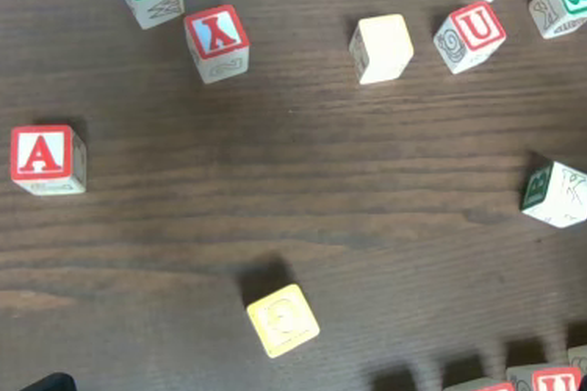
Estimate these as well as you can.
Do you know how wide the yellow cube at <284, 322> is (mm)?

Approximately 30 mm.

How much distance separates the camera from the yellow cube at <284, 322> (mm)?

Somewhere near 270 mm.

